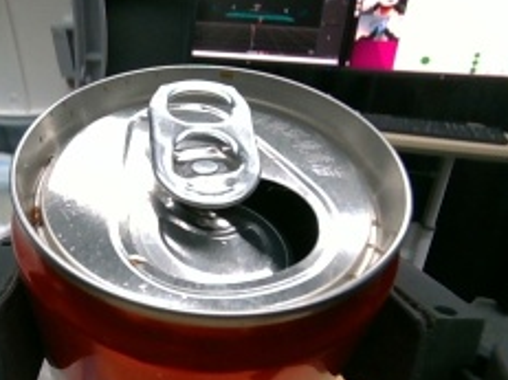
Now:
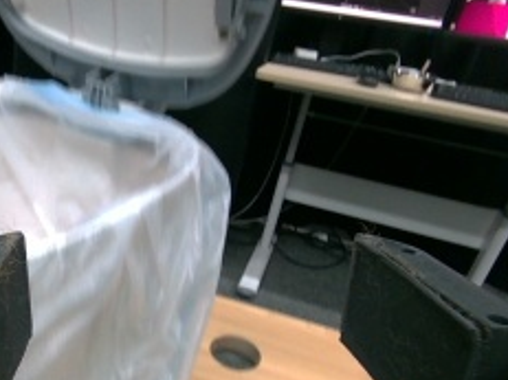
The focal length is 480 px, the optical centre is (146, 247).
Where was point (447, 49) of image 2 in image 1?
[347, 83]
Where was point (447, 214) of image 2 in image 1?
hidden
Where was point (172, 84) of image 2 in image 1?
hidden
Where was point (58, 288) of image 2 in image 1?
out of view
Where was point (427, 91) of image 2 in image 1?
hidden
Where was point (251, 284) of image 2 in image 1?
hidden
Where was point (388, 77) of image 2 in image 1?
hidden
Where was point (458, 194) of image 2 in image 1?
hidden
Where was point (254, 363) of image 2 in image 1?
out of view
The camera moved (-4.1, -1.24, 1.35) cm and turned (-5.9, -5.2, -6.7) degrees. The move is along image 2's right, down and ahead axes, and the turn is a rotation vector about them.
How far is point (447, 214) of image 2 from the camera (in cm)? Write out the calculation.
In image 1: hidden, so can't triangulate
Depth ≈ 161.4 cm
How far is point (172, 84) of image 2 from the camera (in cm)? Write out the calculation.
In image 1: hidden, so can't triangulate
Depth ≈ 26.1 cm
